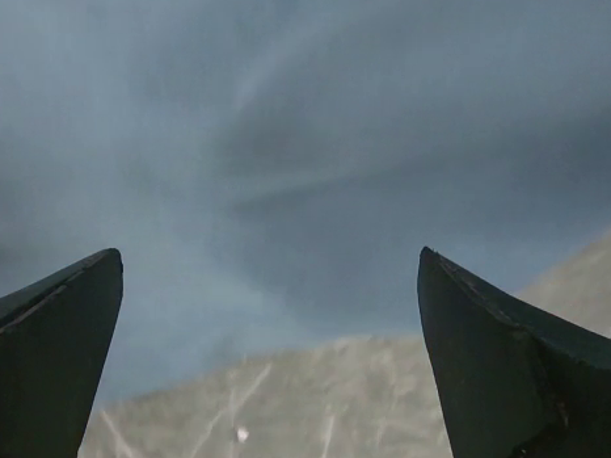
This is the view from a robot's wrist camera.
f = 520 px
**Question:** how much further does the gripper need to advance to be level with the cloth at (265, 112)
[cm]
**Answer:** 8.2

